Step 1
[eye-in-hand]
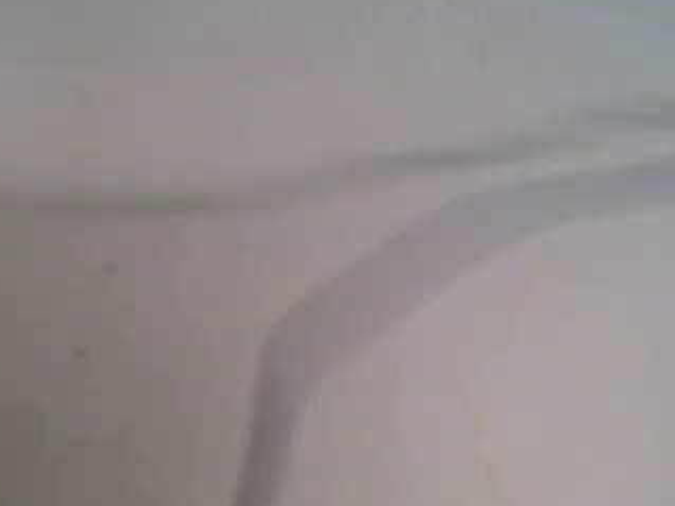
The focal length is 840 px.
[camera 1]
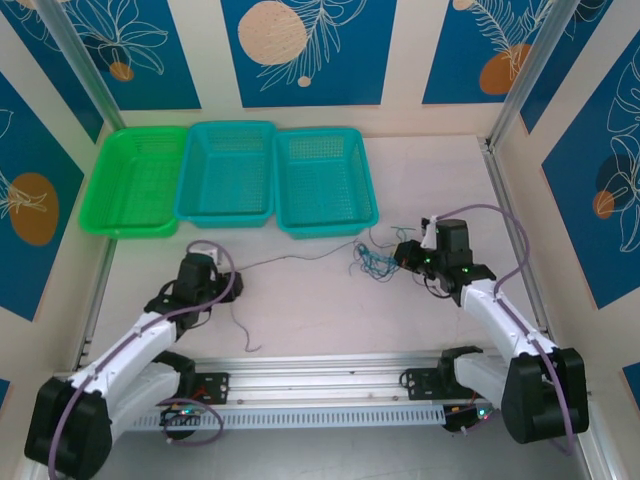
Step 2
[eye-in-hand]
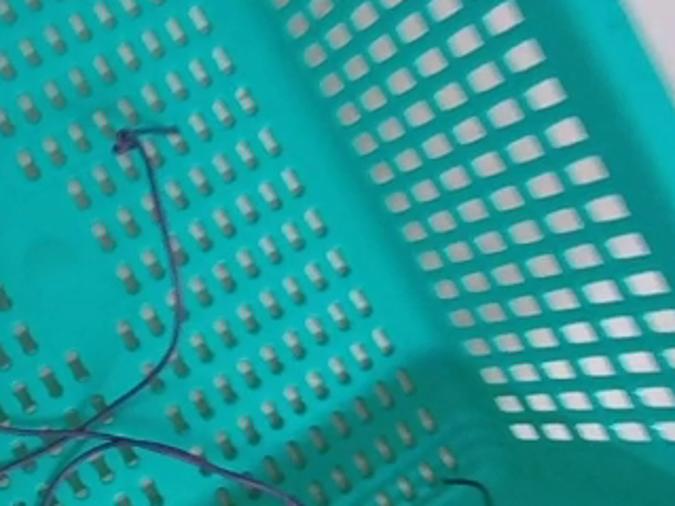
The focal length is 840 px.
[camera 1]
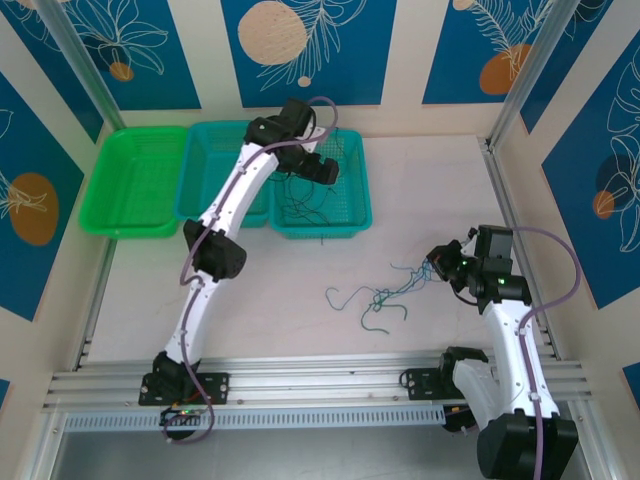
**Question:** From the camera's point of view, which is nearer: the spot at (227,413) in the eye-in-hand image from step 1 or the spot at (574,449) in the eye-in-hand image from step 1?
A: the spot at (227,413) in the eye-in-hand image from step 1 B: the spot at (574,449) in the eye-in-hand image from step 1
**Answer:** A

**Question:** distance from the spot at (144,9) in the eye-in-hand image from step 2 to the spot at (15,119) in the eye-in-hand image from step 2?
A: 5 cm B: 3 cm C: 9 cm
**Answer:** A

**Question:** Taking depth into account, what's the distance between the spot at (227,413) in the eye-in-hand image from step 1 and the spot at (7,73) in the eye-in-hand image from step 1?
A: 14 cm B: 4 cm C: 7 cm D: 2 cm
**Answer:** C

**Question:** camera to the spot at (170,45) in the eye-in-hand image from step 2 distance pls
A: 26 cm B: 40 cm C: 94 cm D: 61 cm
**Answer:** A

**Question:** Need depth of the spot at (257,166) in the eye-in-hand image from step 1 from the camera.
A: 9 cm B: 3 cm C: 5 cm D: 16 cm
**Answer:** D

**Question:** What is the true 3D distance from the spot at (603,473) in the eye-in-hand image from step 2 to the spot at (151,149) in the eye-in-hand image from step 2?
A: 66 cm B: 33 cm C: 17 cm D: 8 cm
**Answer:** C

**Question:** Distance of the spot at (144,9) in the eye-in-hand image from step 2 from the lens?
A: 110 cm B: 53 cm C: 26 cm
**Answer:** C

